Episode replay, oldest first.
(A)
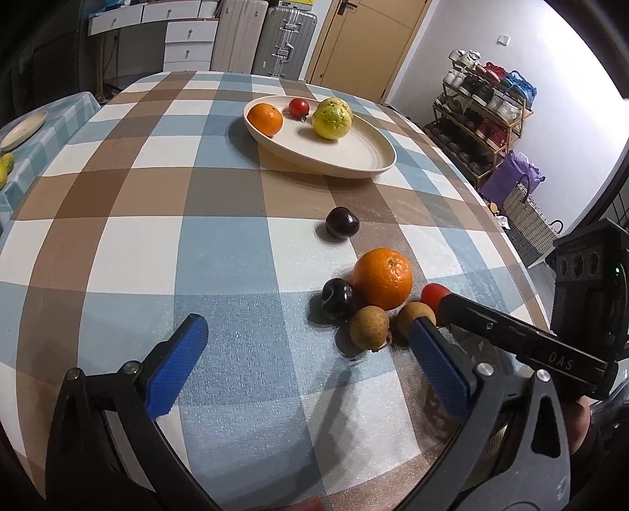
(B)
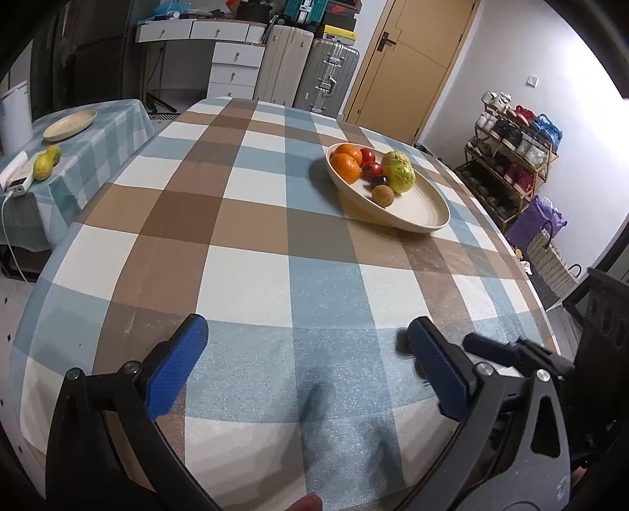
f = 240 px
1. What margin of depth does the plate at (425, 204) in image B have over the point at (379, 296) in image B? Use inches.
Just about 5.8 inches.
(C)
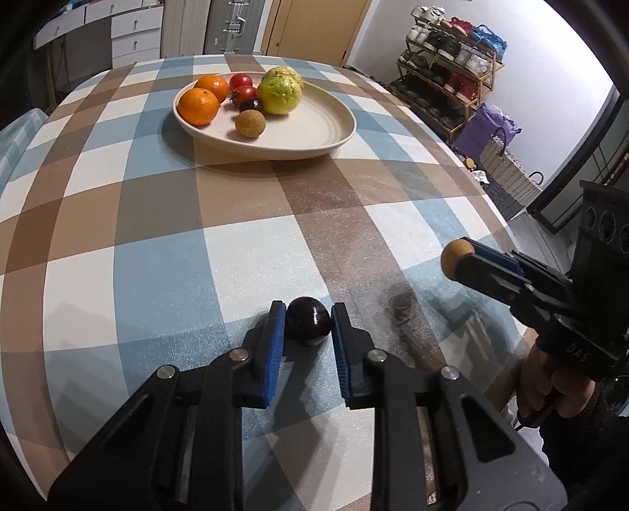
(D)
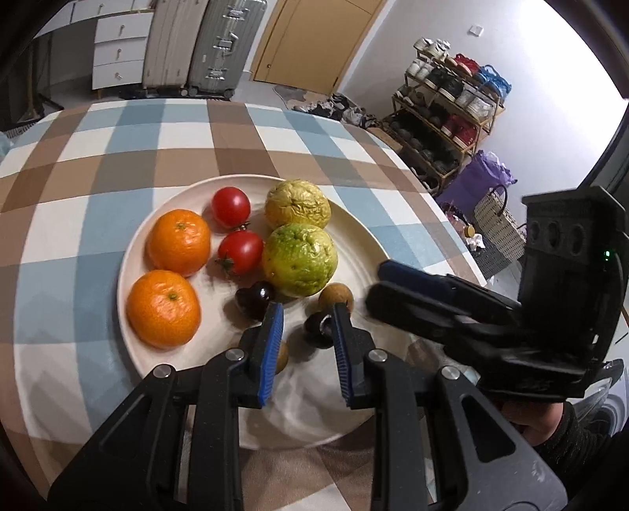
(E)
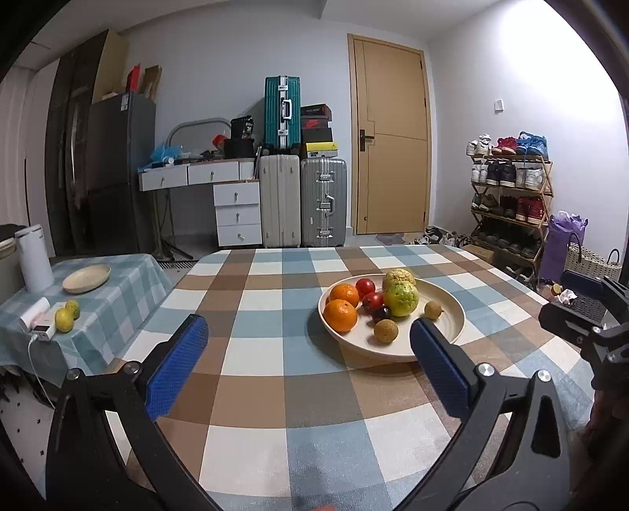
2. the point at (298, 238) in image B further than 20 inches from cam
No
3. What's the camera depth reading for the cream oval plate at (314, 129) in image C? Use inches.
Looks like 9.9 inches.
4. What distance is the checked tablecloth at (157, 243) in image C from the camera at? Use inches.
5.3 inches, roughly.
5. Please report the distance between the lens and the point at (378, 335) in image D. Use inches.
Roughly 6.7 inches.
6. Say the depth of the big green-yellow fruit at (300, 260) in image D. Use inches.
Roughly 5.3 inches.
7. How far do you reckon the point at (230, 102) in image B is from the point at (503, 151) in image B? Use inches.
73.6 inches or so.
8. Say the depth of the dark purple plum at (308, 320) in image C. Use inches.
Approximately 4.5 inches.
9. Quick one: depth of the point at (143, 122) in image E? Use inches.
That's 60.8 inches.
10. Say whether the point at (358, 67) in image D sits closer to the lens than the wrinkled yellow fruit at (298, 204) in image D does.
No
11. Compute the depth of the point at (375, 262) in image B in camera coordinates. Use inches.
I'd say 9.0 inches.
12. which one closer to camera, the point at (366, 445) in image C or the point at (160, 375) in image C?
The point at (160, 375) in image C is nearer the lens.
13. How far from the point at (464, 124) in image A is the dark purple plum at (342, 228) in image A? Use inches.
Roughly 68.5 inches in a straight line.
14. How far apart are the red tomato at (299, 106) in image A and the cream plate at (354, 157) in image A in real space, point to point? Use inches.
Straight line: 4.5 inches.
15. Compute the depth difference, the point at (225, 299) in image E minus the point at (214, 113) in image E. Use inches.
I'd say -60.4 inches.
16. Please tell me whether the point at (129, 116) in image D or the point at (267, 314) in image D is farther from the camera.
The point at (129, 116) in image D, it's more distant.
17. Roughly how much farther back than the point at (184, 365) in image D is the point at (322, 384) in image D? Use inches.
The gap is 1.0 inches.
